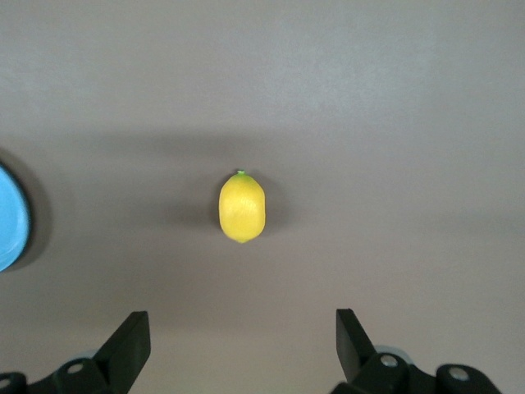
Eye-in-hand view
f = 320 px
A ruler laid along the lemon seen at x=241, y=199 would read about 93 mm.
Measured across, the lemon seen at x=241, y=199 comes to 56 mm.
The estimated depth of the blue plate seen at x=15, y=223 from the camera is 442 mm.
